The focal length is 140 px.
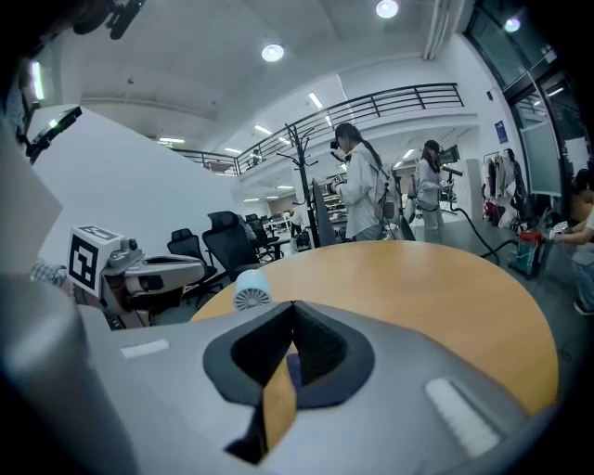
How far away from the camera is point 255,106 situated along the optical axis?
11.689ft

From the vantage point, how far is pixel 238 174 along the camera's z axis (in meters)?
4.649

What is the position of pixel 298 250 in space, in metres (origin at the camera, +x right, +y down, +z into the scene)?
(0.041, 0.342, 2.949)

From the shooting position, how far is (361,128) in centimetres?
252.1

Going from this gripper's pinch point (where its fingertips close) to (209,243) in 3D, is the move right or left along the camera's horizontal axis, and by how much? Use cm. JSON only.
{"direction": "left", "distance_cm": 62.8}

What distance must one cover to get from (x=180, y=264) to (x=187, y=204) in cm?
262.5

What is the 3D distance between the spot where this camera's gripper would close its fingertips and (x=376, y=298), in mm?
295

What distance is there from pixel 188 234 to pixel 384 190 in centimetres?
250.8

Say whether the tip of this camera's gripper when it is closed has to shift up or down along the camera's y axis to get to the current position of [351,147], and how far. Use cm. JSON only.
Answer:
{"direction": "up", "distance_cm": 69.5}

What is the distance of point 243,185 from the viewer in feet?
15.520

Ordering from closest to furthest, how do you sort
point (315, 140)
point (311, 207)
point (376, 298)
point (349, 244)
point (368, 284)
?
point (376, 298) → point (368, 284) → point (349, 244) → point (311, 207) → point (315, 140)

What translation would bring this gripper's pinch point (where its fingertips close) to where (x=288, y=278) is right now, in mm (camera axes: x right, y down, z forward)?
(-25, 120, 418)

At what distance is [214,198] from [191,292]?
72.67 inches

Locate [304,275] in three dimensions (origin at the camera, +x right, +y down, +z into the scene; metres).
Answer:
(0.033, 0.159, 0.527)

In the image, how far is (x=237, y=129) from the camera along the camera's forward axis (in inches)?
172.56

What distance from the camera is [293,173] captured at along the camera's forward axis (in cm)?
348.7

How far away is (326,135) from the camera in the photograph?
116.68 inches

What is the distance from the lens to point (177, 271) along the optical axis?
13.2 centimetres

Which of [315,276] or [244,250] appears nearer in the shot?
[315,276]

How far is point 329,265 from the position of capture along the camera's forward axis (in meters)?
0.554

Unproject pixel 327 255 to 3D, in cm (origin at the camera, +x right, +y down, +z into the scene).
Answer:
(15.1, 10.7, 67.6)

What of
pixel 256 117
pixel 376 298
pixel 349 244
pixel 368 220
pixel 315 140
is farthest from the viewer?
pixel 256 117

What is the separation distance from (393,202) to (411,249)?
486 millimetres

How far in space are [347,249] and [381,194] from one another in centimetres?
47.6

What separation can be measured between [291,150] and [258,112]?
2309mm

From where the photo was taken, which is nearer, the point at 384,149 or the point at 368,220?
the point at 368,220

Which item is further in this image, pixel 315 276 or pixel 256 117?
pixel 256 117
